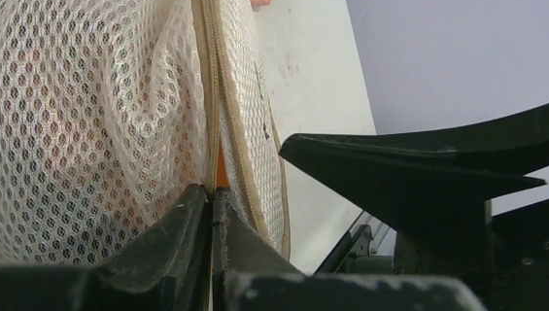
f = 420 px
Q: Distance of the surface at column 418, row 142 from the lens? Measure in centimetres.
A: It's 18.9 cm away.
Q: What's the depth to the surface at column 389, row 96? Measure in centimetres.
A: Estimated at 73.9 cm.
Q: Is the surface at column 42, row 260 nearer the camera than the surface at column 396, row 83 is? Reply YES or NO.
A: YES
Q: I want to know how far the surface at column 215, row 65 is from the camera. Measure in centimetres.
A: Estimated at 13.7 cm.
